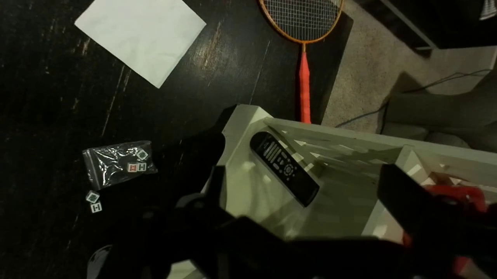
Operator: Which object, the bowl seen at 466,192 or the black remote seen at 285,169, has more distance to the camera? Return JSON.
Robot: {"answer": "black remote"}
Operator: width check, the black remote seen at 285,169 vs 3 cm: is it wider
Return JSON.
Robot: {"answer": true}
